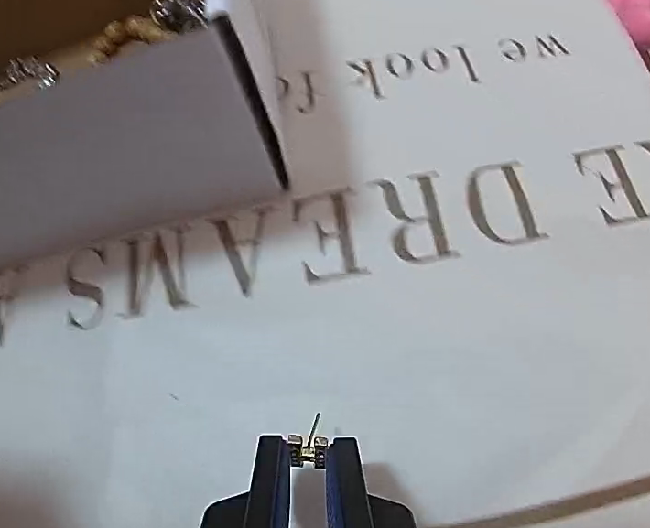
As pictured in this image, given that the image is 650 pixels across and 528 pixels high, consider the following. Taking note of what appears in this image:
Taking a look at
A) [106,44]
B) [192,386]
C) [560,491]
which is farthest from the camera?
[106,44]

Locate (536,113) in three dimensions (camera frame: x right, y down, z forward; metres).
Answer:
(0.071, -0.051, 0.176)

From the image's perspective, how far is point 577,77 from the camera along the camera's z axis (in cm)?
18.1

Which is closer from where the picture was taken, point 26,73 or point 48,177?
point 48,177

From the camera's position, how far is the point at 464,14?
0.202m

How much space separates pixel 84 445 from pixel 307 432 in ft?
0.222

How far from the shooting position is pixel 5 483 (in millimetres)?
148

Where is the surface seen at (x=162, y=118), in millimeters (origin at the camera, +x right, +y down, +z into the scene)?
(-41, -37, 135)

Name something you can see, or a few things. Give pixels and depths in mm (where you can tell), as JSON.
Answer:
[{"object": "small earring", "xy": [310, 446]}, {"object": "box", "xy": [54, 145], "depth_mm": 135}]

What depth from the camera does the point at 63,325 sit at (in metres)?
0.169

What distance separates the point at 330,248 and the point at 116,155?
0.066m

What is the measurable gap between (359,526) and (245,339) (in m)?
0.081

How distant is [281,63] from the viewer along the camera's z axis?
20.2cm

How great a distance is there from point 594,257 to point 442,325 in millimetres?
51

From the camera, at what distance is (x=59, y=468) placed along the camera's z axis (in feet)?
0.486

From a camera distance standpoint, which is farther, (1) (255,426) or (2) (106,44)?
(2) (106,44)

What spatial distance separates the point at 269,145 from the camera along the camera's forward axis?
15.5cm

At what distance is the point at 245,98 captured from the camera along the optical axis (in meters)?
0.136
